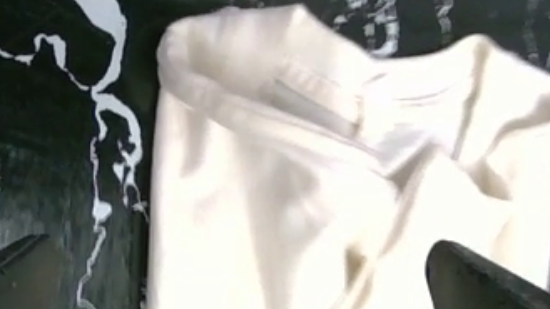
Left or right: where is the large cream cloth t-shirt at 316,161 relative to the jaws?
right
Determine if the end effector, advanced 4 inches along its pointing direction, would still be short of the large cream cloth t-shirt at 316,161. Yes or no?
no
